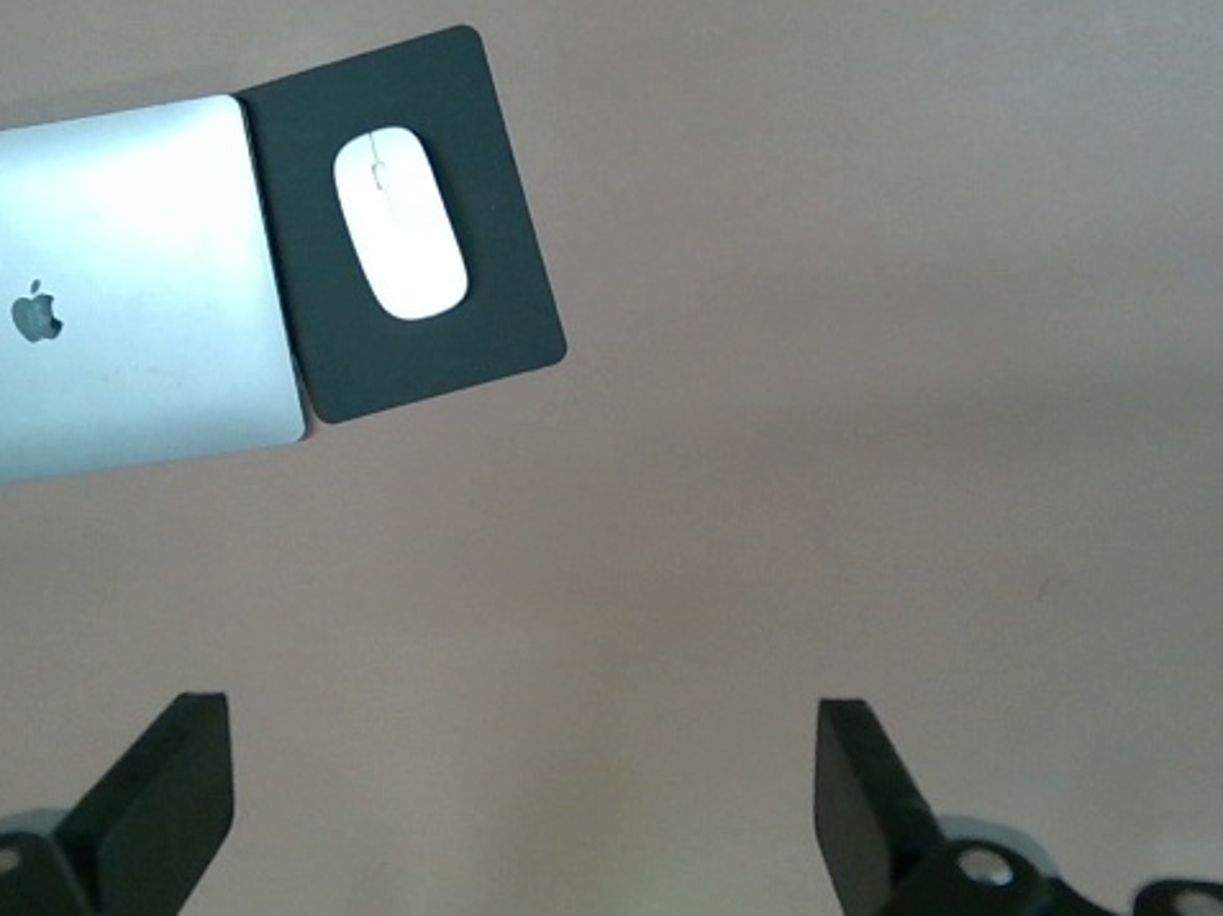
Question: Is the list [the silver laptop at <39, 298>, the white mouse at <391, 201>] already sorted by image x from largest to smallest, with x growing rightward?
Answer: No

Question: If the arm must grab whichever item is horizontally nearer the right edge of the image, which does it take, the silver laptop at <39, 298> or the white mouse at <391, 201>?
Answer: The white mouse

